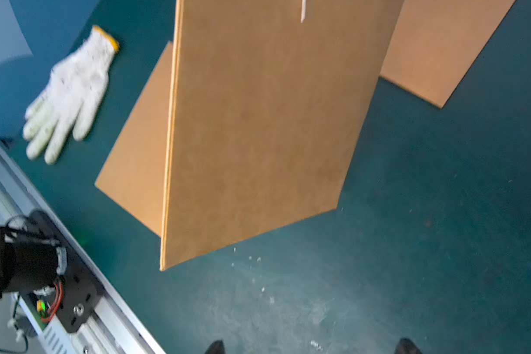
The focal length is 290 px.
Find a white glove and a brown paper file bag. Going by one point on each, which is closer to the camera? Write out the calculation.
White glove: pixel (69, 95), depth ≈ 50.1 cm
Brown paper file bag: pixel (261, 108), depth ≈ 16.8 cm
Depths: 16.8 < 50.1
Closer: brown paper file bag
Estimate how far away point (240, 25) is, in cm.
13.5
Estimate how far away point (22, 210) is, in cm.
49.3
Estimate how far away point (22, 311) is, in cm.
44.4
